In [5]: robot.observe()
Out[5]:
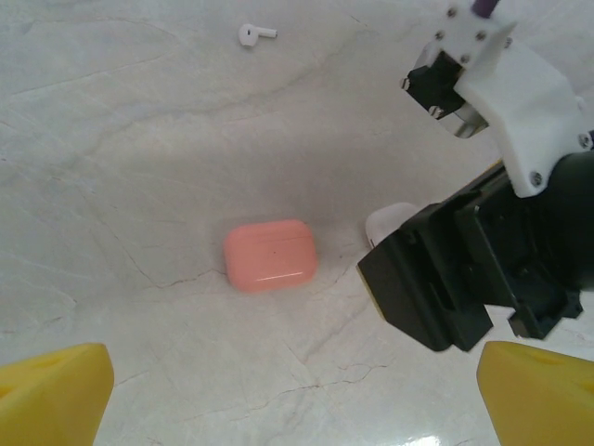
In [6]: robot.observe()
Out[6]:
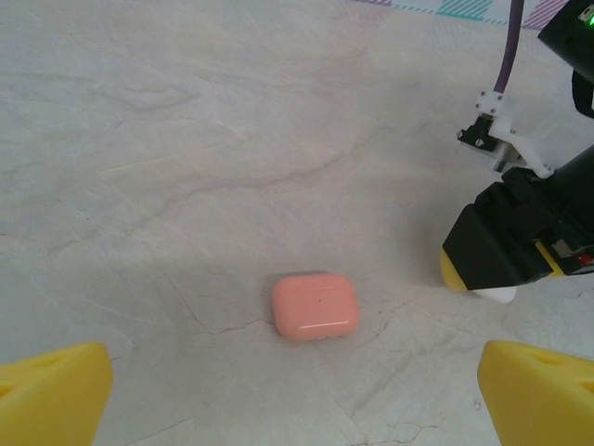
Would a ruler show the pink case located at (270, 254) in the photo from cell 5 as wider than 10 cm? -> no
